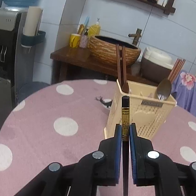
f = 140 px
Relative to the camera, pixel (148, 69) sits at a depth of 32.2in.
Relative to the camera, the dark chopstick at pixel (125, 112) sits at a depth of 4.3in.
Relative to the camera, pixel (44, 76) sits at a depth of 40.9in.
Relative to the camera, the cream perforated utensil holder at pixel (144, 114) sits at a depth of 12.0in.
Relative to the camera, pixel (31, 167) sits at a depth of 9.8in.
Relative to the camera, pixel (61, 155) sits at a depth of 11.7in.
